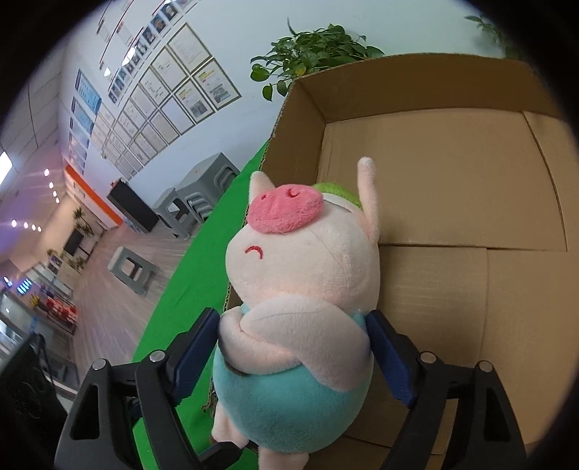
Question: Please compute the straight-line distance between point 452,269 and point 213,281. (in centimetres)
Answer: 31.6

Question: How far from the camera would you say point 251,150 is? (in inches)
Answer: 52.4

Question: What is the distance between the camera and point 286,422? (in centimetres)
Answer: 7.6

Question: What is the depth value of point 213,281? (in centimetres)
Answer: 33.3

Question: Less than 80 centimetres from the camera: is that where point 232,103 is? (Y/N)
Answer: N

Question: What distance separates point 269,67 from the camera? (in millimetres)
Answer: 712

